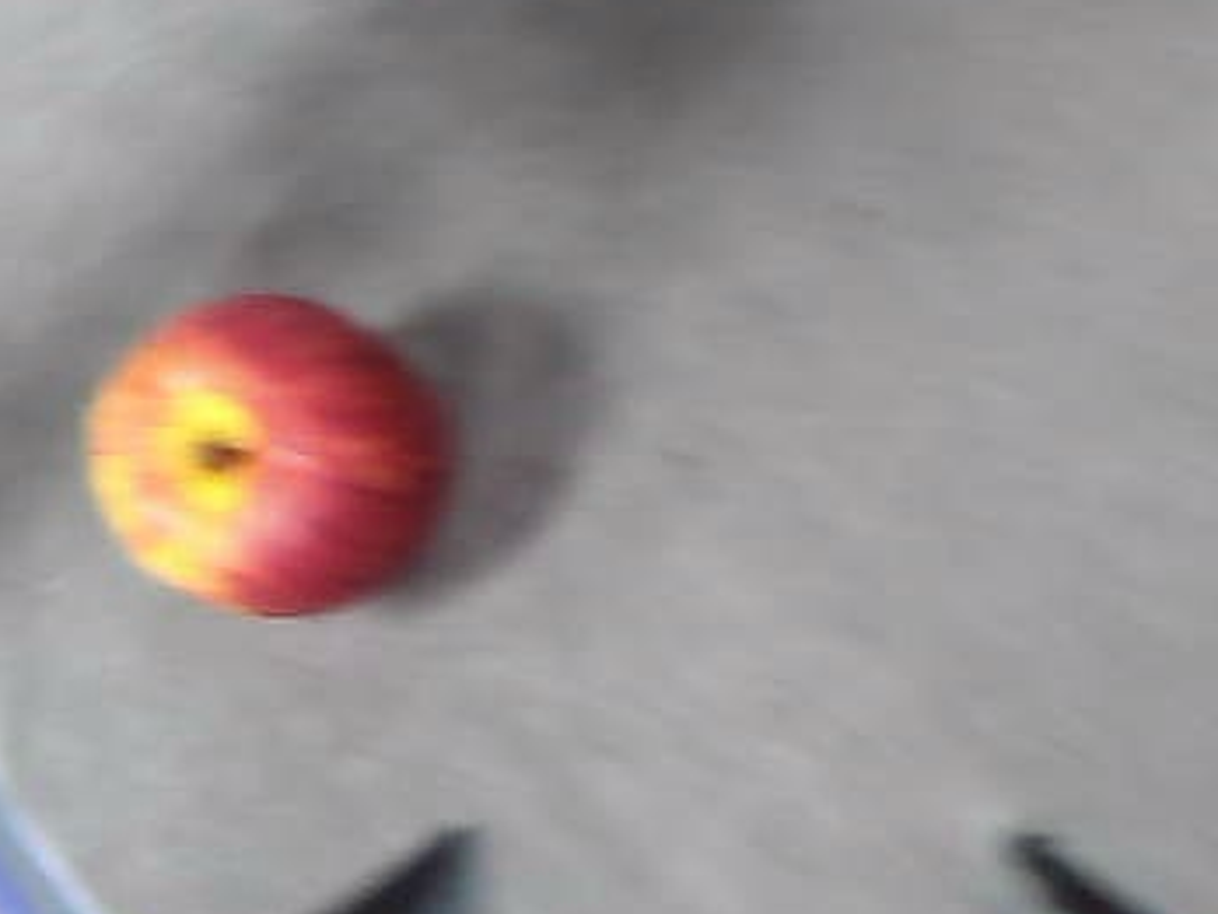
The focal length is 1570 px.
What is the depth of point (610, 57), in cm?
39.9
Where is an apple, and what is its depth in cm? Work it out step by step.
Pixel: (271, 453)
Edges: (108, 376), (425, 534)
Size in pixels = sqrt((425 - 108)^2 + (534 - 376)^2) = 354 px
Actual size ≈ 7.7 cm
Distance = focal length * actual size / size in pixels = 1570 * 7.7 / 354 = 34.1 cm
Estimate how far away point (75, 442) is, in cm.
42.4
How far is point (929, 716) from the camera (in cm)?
34.0
